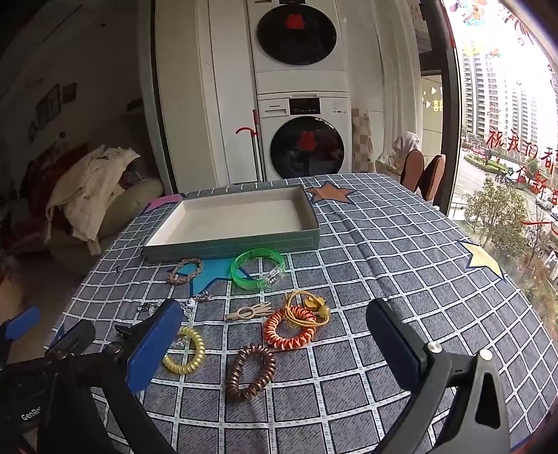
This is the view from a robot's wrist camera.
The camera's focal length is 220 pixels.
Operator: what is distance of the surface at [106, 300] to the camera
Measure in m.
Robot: Roughly 0.256 m
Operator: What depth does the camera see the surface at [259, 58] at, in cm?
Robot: Roughly 109.4 cm
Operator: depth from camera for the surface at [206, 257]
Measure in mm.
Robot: Roughly 331 mm
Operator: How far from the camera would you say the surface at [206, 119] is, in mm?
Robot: Roughly 1041 mm
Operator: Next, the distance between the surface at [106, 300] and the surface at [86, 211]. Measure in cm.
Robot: Roughly 92.7 cm
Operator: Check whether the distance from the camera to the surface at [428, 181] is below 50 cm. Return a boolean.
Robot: False
